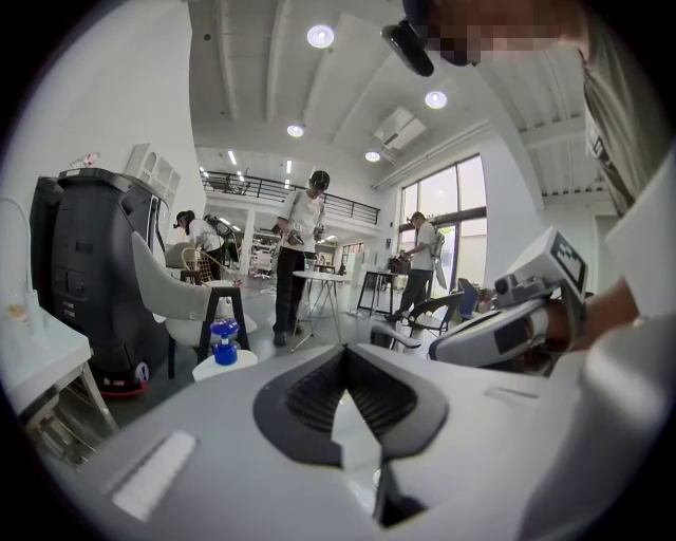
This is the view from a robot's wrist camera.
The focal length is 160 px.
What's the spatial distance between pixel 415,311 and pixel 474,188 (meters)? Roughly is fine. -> I get 4.39 m.
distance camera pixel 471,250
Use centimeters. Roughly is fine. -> 344 cm or so.
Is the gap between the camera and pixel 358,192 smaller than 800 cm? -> Yep.
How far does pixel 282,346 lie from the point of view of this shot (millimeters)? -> That's 1267 mm.
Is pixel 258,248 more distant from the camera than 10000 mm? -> Nope.
